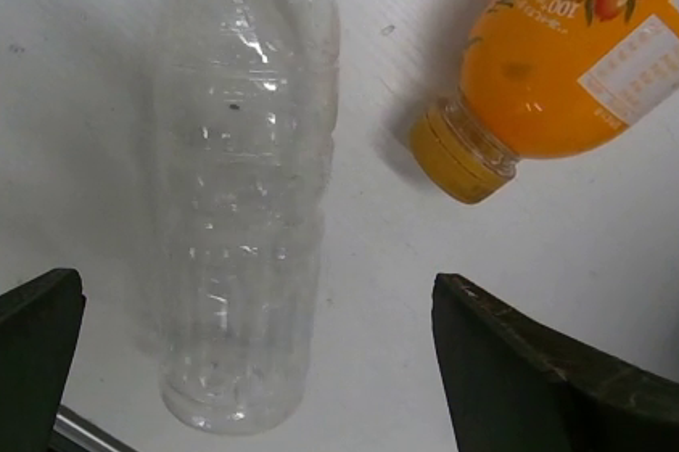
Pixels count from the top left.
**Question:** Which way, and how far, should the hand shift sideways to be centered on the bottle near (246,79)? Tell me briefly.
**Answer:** Laterally, the bottle near (246,79) lies away from the gripper tips by 7 mm left.

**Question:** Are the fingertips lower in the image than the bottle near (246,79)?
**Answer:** Yes.

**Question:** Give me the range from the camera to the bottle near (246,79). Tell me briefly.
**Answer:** The range from the camera to the bottle near (246,79) is 250 mm.

